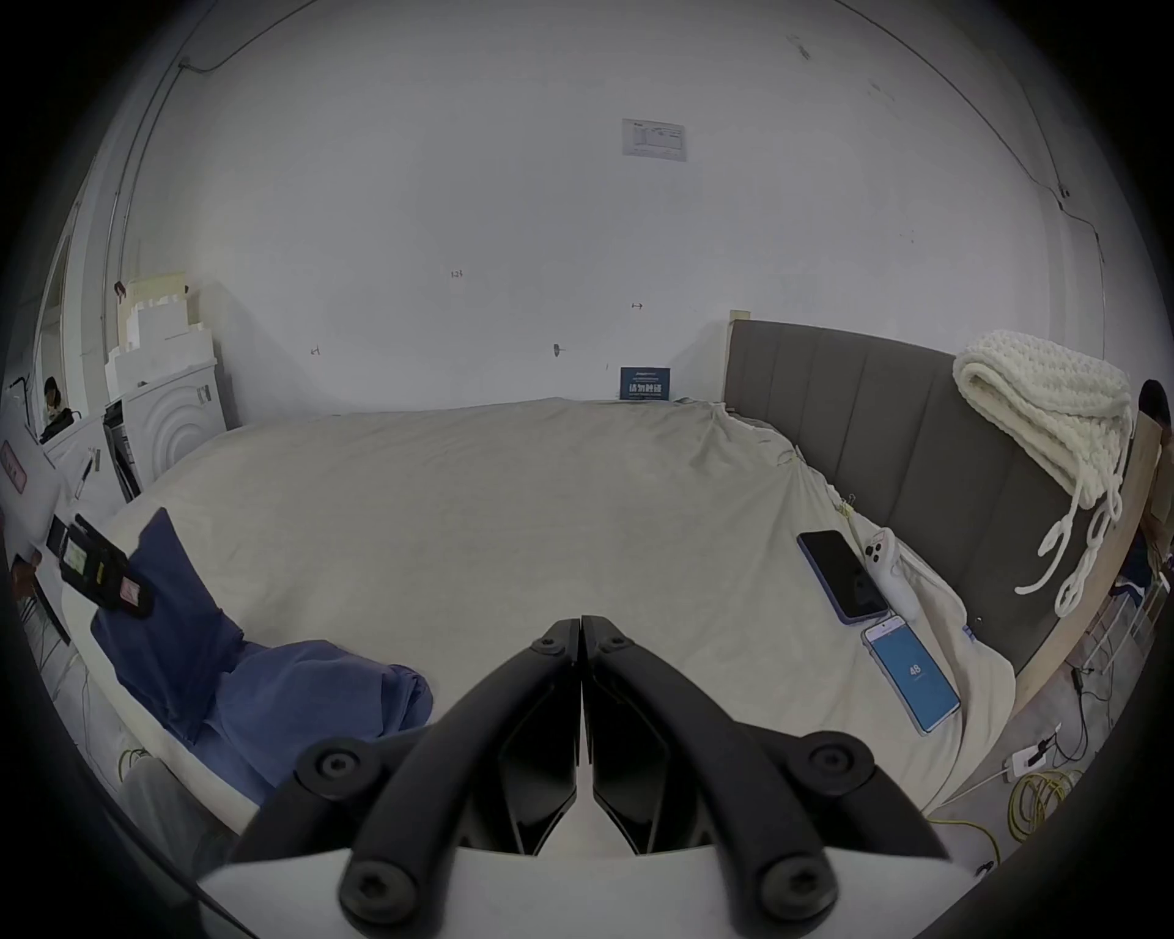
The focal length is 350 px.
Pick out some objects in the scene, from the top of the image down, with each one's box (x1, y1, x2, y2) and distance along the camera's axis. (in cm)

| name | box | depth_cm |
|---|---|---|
| dark blue sign | [619, 367, 670, 400] | 119.6 |
| smartphone | [797, 530, 890, 625] | 33.1 |

